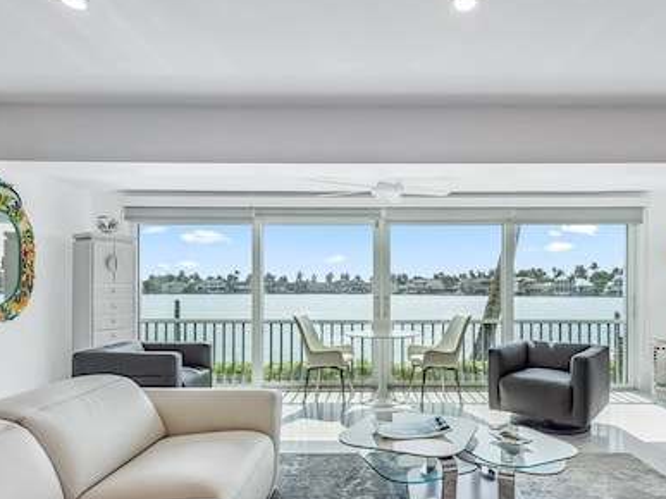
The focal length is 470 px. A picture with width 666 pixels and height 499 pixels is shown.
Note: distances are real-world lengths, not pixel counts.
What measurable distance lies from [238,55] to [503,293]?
13.2 feet

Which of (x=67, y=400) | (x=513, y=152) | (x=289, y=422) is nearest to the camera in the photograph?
(x=67, y=400)

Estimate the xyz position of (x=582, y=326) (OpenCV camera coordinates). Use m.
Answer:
(3.04, 0.93, 5.36)

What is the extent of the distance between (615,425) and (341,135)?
3327mm

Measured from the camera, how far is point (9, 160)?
347 centimetres

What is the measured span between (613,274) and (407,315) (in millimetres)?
2508

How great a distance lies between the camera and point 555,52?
2.40 meters

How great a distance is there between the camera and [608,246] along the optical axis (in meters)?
5.26

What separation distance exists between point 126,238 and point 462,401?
395 cm

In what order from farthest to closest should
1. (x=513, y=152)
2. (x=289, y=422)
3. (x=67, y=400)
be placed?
(x=289, y=422), (x=513, y=152), (x=67, y=400)

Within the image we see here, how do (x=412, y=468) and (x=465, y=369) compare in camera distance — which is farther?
(x=465, y=369)

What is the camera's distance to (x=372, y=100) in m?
3.17

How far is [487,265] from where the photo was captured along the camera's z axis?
5.44 m

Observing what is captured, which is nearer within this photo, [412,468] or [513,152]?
[412,468]

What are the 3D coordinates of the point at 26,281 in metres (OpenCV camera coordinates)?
(-2.67, 0.30, 4.41)

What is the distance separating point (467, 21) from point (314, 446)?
2936 mm

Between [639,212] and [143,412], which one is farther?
[639,212]

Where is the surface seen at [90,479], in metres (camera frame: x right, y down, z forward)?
(-0.93, 0.89, 1.84)

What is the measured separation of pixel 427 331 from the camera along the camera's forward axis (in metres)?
5.64

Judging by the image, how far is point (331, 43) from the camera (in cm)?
243

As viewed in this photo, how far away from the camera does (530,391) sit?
146 inches

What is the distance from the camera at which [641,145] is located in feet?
10.1

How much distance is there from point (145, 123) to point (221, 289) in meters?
2.64
